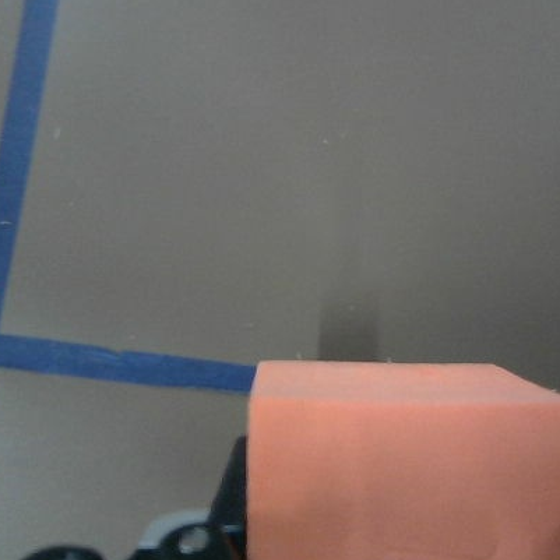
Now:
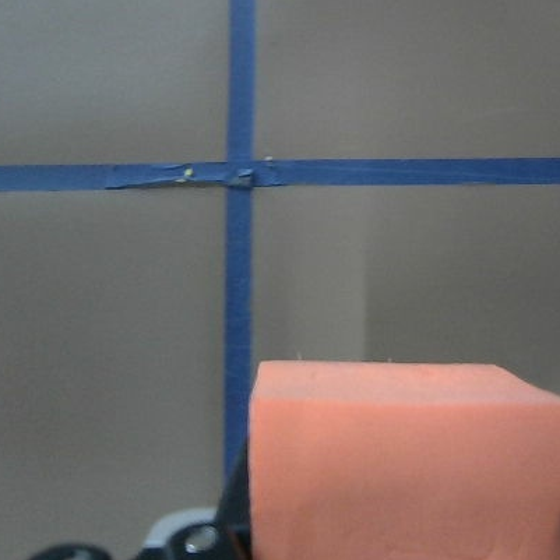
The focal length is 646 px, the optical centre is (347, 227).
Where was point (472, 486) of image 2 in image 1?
moved
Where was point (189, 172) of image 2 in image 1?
out of view
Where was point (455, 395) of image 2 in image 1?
moved
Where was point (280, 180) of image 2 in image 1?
out of view
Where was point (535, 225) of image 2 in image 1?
out of view
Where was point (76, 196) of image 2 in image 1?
out of view
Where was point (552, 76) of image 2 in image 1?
out of view
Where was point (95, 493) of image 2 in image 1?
out of view
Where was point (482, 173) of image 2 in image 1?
out of view
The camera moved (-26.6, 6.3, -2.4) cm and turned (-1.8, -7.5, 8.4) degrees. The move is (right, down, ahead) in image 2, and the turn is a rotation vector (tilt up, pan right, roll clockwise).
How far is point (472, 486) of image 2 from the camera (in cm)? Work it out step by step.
Same point in image 1: it moved, so can't triangulate
Depth ≈ 11.2 cm
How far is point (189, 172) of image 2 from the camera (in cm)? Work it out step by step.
Same point in image 1: out of view, so can't triangulate
Depth ≈ 24.3 cm
